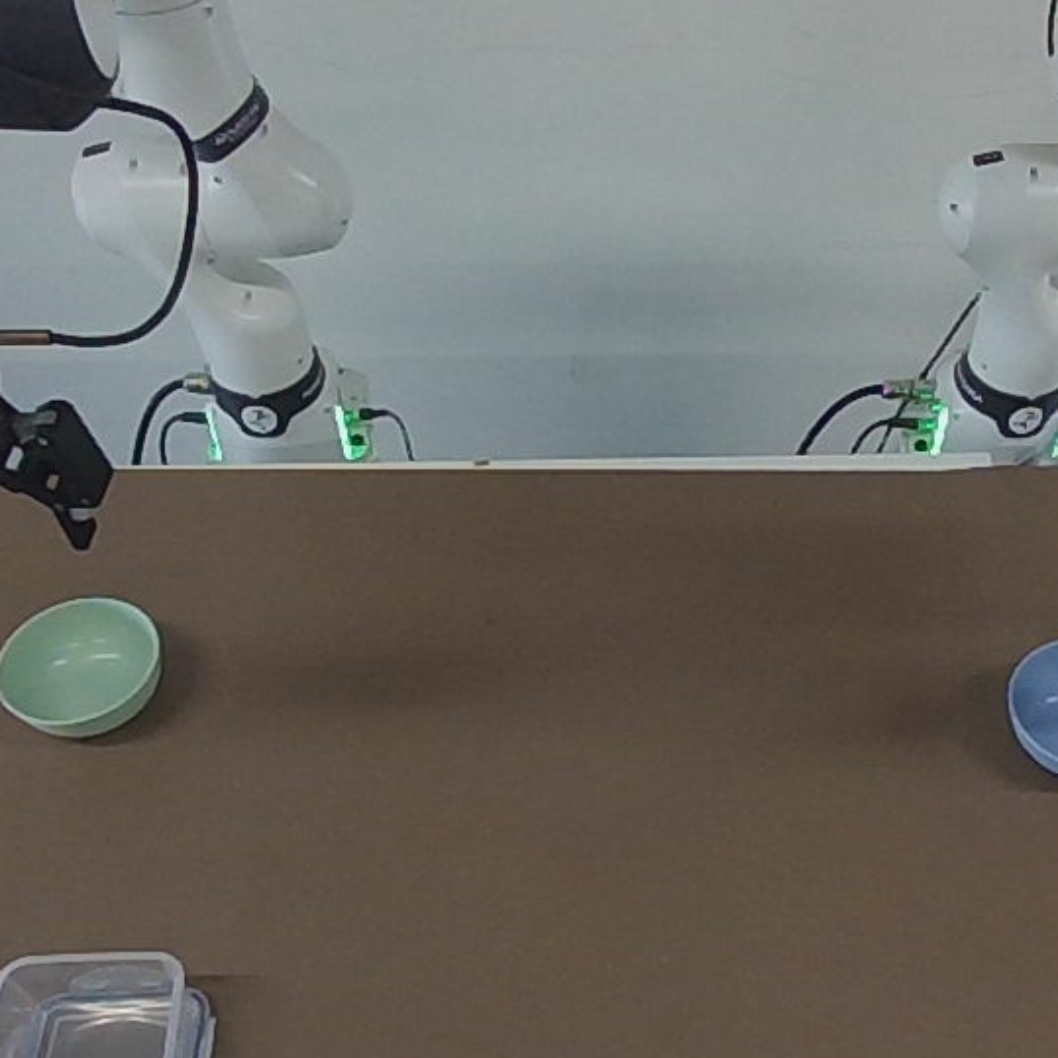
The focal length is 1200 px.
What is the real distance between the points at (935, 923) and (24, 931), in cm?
71.6
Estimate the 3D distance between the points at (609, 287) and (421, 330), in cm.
30.0
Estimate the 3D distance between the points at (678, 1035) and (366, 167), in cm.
127.9
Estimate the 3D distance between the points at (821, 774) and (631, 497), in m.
0.367
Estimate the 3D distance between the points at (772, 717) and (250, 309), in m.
0.660
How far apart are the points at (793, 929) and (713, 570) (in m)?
0.382
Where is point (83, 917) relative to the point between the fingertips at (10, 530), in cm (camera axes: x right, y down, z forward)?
-5.7, 27.3, 21.7
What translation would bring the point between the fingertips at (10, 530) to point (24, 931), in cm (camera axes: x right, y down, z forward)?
-10.1, 28.3, 21.3
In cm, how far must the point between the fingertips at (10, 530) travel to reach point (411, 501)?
52.0
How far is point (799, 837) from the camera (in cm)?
100.1
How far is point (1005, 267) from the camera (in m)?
1.160
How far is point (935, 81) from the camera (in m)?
1.563
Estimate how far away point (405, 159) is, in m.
1.622
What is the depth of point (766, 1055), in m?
0.894
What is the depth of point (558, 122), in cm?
159.0
